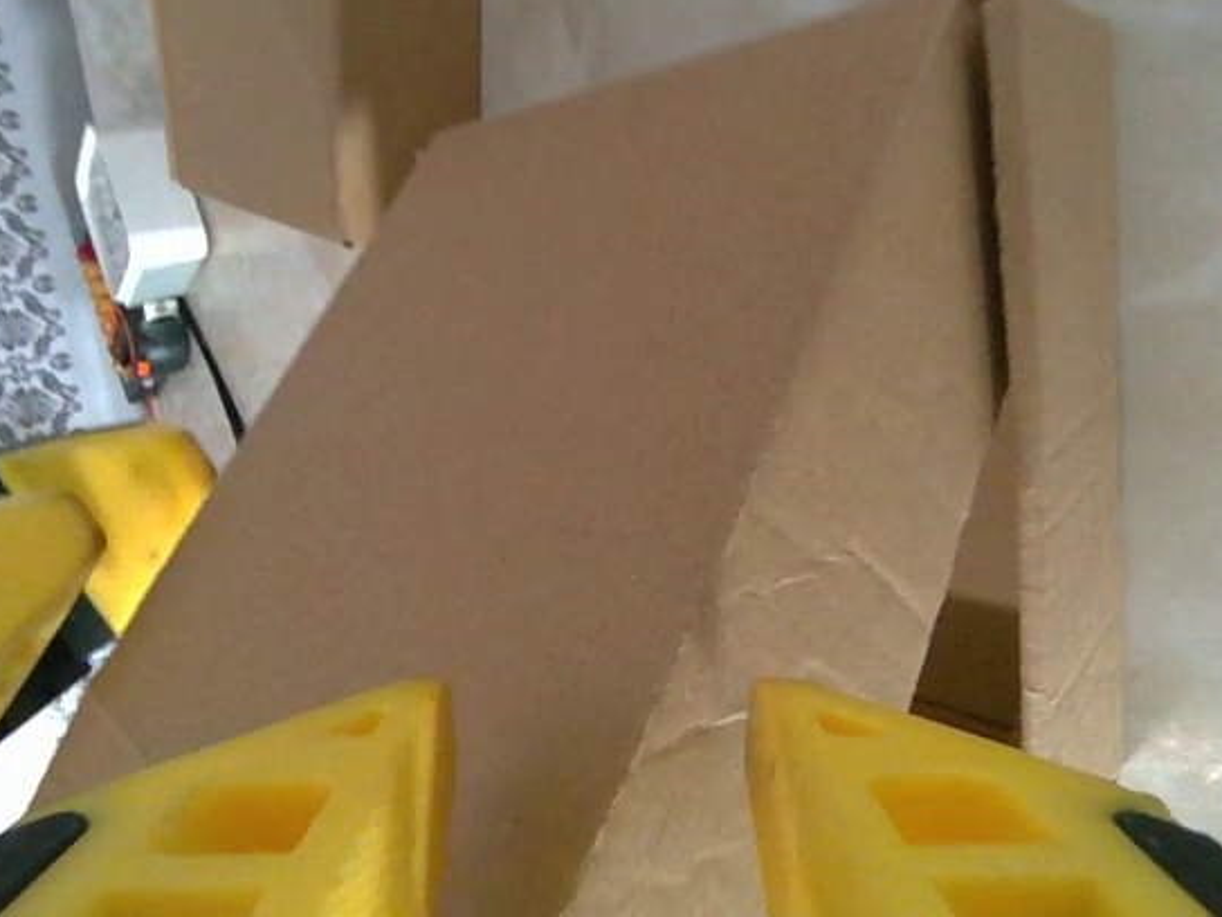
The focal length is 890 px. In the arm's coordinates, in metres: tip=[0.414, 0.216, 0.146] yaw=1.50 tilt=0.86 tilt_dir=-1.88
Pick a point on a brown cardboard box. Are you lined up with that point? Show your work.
Brown cardboard box: at (623, 443)
Going straight down, the gripper lands at: (601, 721)
Offset right in the image ≈ -0.021 m (measured in the arm's xy plane; from this camera angle, the point appears right of the landing spot)
Offset up in the image ≈ 0.020 m
Image right, in the arm's axes = (cos(yaw), sin(yaw)) = (cos(1.50), sin(1.50)) = (0.071, 0.997)
Image up, in the arm's axes = (-sin(yaw), cos(yaw)) = (-0.997, 0.071)
Move = offset right × image right + offset up × image up = -0.021 × (0.071, 0.997) + 0.020 × (-0.997, 0.071) = (-0.021, -0.020) m
New position = tip + move = (0.414, 0.216) + (-0.021, -0.020) = (0.393, 0.196) m
Distance to move = √((-0.021)² + (-0.020)²) = 0.029 m
Lined up (within 0.02 m)? 0.029 ≥ 0.02, so no
